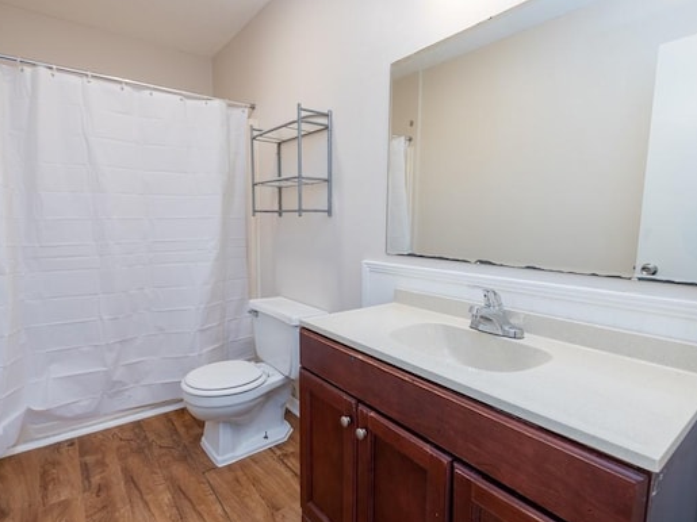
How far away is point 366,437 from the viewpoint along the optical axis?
1091mm

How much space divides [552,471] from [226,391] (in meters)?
1.41

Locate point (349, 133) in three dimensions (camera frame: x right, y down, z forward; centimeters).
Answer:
(0, -58, 183)

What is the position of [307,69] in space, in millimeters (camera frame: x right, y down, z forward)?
(-214, -982, 2055)

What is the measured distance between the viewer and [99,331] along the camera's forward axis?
209cm

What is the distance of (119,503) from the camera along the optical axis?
160cm

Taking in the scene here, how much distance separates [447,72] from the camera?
56.7 inches

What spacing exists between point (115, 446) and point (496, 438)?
2023 millimetres

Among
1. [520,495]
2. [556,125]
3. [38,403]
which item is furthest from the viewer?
[38,403]

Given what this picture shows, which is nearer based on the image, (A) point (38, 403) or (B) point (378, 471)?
(B) point (378, 471)

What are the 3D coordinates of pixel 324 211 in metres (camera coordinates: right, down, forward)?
(-0.13, -0.25, 2.01)

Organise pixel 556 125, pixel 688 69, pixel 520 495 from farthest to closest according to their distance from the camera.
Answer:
pixel 556 125 > pixel 688 69 > pixel 520 495

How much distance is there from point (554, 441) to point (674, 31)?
37.9 inches

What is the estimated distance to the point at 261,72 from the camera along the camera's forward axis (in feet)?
8.11

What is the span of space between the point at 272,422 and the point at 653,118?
79.0 inches

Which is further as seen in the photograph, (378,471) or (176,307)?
(176,307)

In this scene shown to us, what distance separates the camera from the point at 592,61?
111 centimetres

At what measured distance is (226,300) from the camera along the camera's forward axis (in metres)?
2.48

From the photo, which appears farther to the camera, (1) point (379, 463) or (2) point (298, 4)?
(2) point (298, 4)

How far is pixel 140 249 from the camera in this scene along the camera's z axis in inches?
85.2

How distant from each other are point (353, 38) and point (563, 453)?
171 cm

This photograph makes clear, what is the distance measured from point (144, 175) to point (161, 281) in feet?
1.98

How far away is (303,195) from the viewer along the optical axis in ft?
7.20
